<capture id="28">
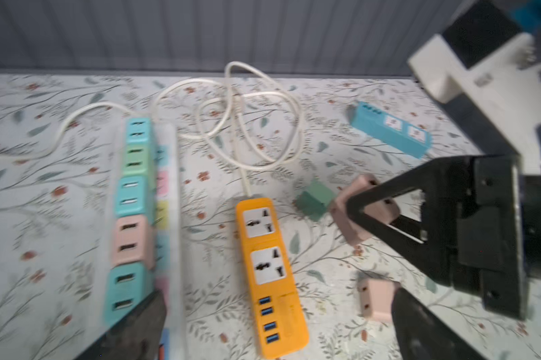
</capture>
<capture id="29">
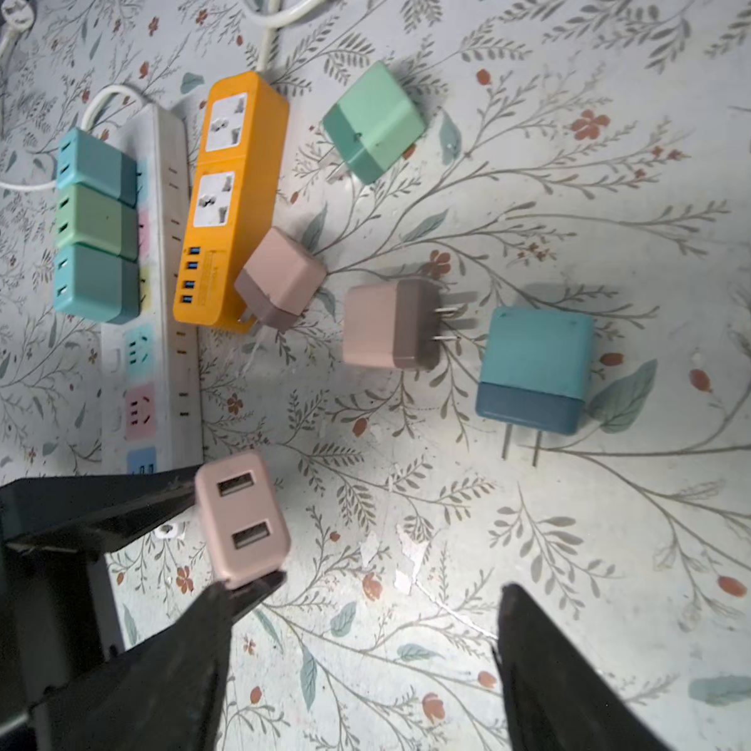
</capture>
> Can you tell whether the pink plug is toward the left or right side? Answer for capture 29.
left
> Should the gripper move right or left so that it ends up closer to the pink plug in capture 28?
right
